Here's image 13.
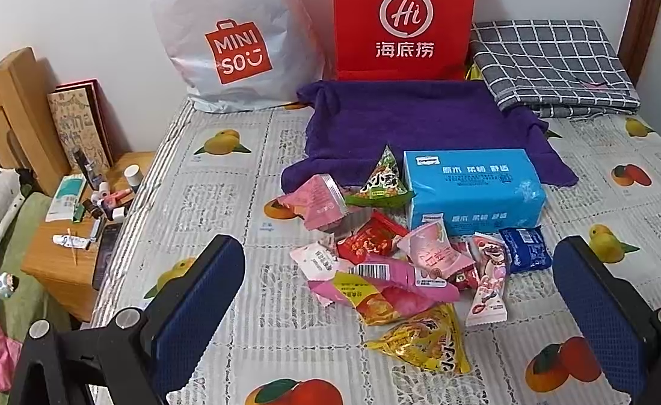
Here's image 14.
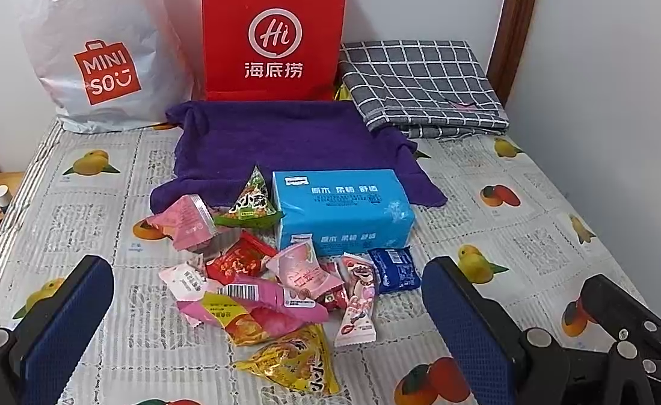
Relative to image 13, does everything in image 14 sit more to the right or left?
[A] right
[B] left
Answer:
B
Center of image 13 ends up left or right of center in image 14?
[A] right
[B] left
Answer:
B
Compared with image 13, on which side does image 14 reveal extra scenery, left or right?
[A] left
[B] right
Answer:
B
